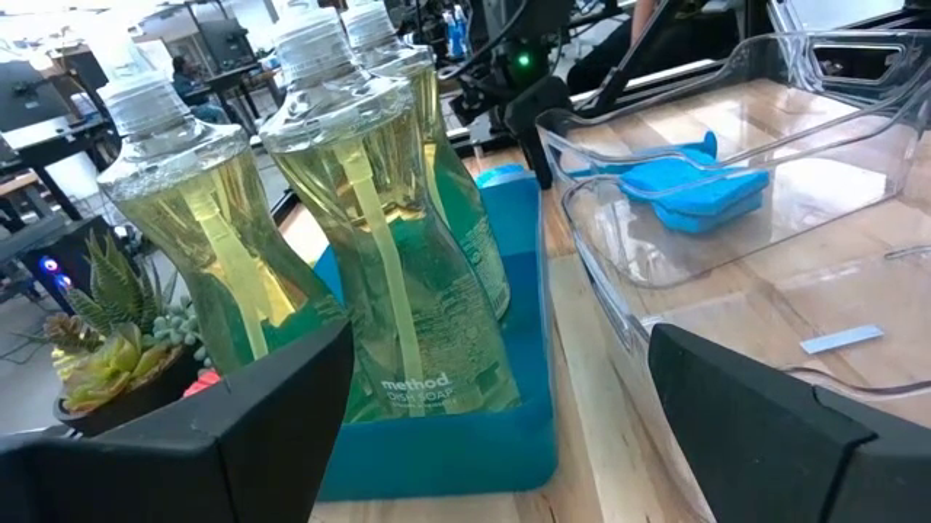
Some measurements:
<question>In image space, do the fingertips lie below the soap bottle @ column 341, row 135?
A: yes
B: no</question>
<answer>A</answer>
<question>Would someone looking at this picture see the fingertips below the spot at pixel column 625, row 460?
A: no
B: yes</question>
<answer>A</answer>
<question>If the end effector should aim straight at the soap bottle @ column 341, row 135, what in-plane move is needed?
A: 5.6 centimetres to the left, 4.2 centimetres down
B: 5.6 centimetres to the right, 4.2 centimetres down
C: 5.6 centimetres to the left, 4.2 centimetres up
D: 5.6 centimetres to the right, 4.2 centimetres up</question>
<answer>C</answer>
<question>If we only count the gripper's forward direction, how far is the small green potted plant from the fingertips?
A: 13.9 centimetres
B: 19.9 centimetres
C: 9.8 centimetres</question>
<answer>B</answer>
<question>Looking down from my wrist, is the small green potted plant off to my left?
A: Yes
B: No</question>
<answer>A</answer>
